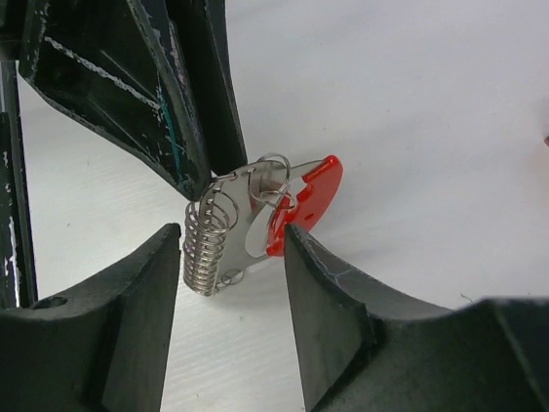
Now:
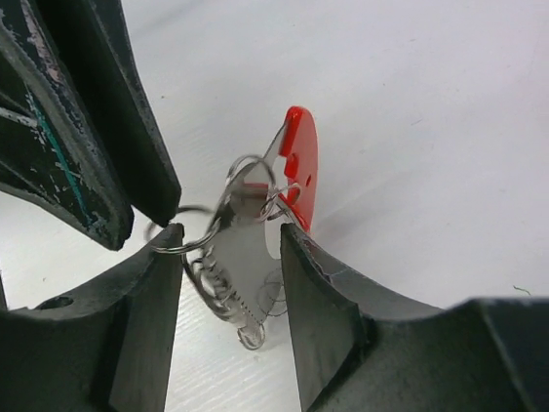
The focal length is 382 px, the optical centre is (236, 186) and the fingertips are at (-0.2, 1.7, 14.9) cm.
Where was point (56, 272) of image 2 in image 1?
[80, 221]
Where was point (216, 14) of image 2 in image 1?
[262, 24]
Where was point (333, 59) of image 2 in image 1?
[353, 83]
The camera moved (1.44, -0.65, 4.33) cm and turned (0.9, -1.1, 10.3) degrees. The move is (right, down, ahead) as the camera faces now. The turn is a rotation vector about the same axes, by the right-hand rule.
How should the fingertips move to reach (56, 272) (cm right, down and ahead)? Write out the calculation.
Same point in image 1: (80, 221)
Lens distortion: small
Without the rotation = (80, 221) rotated by (-0.9, 1.1, -10.3) degrees = (97, 253)
Disparity in x = 97 - 56 = 41 px
Pixels from centre = 97 - 236 = -139 px
Depth = (focal length · move right - pixels from centre · move ahead) / disparity = (382 · 1.44 - (-139) · 4.33) / 41 = (550.08 - (-601.87)) / 41 = 1151.95 / 41 = 28.1 cm
Right of the camera ≈ -13.4 cm
Down from the camera ≈ 6.4 cm
Offset = (right, down, depth) - fingertips = (-13.4, 6.4, 28.1) - (-0.2, 1.7, 14.9) = (-13.2, 4.7, 13.2) cm
Between the fingers? no
